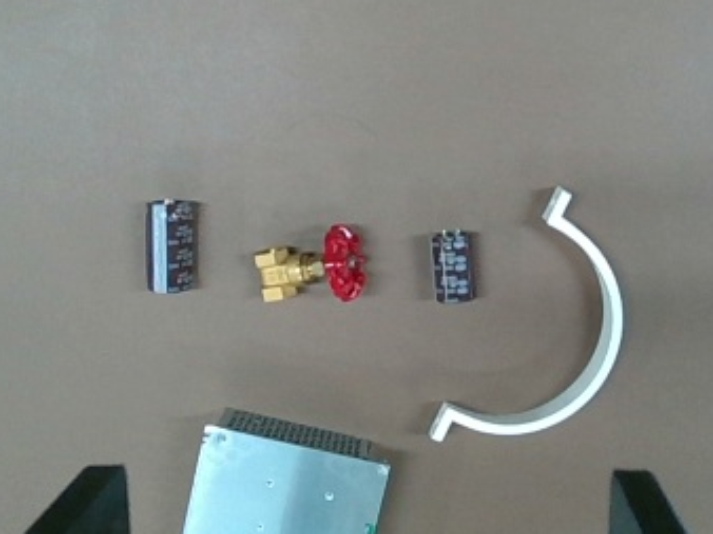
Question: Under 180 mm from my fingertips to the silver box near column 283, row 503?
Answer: Nope.

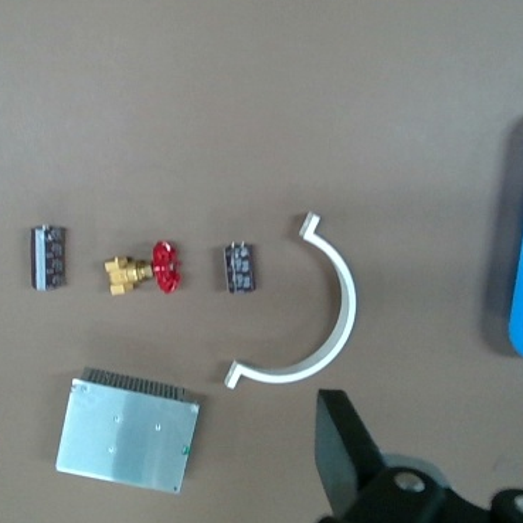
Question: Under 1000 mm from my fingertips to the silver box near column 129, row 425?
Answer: Yep.

